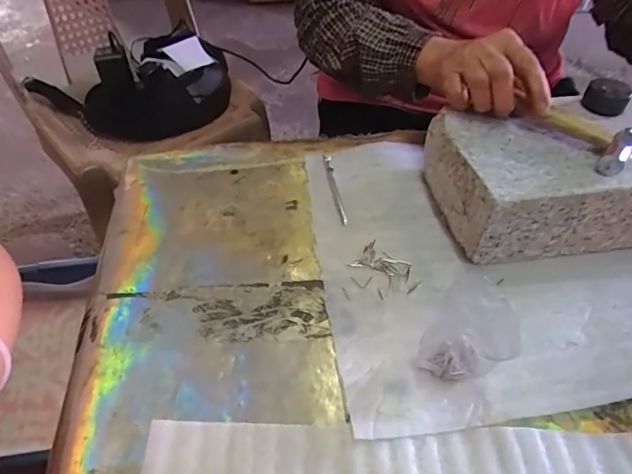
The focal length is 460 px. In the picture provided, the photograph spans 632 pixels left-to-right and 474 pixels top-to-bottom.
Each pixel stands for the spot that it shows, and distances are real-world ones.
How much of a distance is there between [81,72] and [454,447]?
0.966 meters

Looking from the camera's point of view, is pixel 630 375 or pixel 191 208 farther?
pixel 191 208

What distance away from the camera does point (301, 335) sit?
360 mm

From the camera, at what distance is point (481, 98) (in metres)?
0.421

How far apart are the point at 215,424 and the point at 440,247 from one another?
24.7 centimetres

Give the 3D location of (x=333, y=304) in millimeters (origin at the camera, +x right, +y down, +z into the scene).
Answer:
(14, 56, 379)

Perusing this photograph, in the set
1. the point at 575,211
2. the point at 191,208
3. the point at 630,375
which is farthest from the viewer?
the point at 191,208

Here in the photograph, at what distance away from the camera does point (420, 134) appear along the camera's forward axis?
52.1 centimetres

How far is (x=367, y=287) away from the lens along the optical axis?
0.390 metres

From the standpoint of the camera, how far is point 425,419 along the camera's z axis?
0.313 meters

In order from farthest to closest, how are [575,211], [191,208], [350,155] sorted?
[350,155], [191,208], [575,211]

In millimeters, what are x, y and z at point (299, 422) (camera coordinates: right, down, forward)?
(-11, 127, 312)

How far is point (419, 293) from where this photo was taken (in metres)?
0.390

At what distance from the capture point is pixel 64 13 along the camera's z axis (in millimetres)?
898

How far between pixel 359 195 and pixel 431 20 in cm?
28.9

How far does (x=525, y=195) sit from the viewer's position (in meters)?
0.354

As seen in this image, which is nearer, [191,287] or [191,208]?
[191,287]

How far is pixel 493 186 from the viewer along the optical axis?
36.1 cm

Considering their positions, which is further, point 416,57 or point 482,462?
point 416,57

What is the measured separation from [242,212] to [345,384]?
0.205 m

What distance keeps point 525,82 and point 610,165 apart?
103 mm

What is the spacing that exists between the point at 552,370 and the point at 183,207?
35.3 centimetres

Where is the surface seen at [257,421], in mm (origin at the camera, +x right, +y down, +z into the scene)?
(-40, 126, 313)
